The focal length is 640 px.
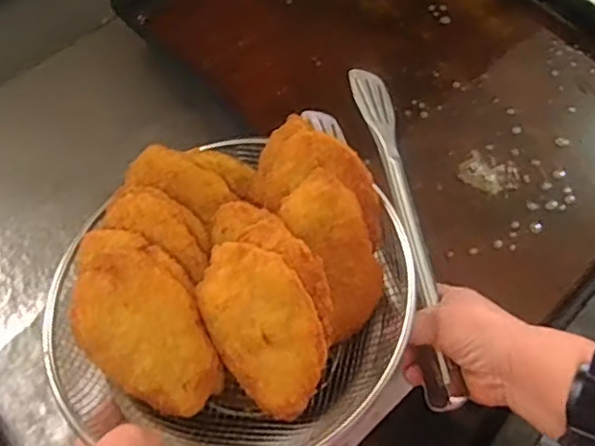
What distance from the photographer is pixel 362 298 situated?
1.626ft

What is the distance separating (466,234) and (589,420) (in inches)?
10.30

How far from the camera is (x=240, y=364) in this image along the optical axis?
1.556 feet

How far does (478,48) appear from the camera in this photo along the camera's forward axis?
71.5cm

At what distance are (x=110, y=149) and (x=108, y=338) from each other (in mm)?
292

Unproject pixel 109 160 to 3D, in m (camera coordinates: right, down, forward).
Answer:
(-0.195, -0.069, 0.708)

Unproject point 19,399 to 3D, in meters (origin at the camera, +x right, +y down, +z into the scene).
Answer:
(-0.236, 0.150, 0.610)

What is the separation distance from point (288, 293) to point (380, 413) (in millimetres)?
209

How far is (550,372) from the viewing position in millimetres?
400

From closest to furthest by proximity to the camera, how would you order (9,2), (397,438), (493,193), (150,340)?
(150,340), (493,193), (397,438), (9,2)

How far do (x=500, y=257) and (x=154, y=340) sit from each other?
1.055 ft

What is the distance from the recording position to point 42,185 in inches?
27.51

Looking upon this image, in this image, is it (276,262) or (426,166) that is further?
(426,166)

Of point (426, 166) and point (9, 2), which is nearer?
point (426, 166)

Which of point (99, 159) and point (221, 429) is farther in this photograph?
point (99, 159)

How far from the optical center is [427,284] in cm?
48.6

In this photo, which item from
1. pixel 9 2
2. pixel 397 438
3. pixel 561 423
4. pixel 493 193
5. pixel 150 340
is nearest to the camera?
pixel 561 423

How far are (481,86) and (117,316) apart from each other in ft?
1.485

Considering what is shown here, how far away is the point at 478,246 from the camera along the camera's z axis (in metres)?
0.604

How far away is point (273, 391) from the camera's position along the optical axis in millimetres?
475

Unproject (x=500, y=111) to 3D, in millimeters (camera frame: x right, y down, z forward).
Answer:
(226, -124, 673)

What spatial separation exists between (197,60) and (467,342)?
45.4cm

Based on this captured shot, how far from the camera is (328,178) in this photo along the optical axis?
46.0cm
